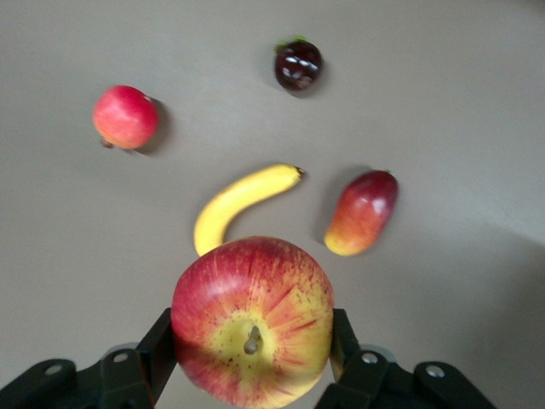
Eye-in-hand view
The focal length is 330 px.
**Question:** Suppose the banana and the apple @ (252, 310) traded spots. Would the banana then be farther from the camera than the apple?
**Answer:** no

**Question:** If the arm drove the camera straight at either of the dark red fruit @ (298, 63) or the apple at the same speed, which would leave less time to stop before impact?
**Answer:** the apple

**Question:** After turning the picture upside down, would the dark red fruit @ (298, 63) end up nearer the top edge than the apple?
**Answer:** no

